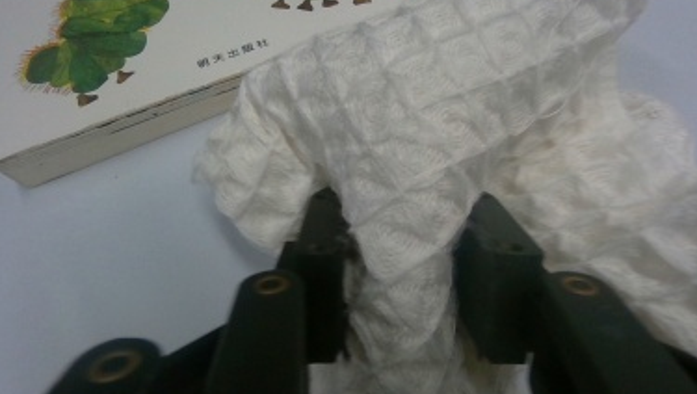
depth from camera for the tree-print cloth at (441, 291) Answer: not in this picture
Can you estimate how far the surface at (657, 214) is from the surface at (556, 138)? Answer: 3.0 centimetres
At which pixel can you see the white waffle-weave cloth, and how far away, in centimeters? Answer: (454, 110), 8.4 centimetres
